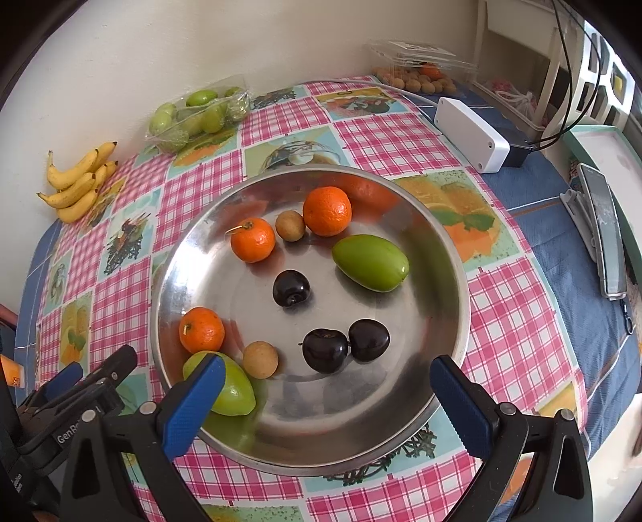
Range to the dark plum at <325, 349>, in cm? Estimated at 14.4 centimetres.
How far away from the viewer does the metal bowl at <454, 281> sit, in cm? Maybe 14.6 centimetres.
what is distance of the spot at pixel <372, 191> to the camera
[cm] 19.1 centimetres or so.
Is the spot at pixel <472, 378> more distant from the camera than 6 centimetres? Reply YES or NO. YES
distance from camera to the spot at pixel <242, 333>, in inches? About 7.1 inches.
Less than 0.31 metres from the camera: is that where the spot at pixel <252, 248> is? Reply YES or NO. YES
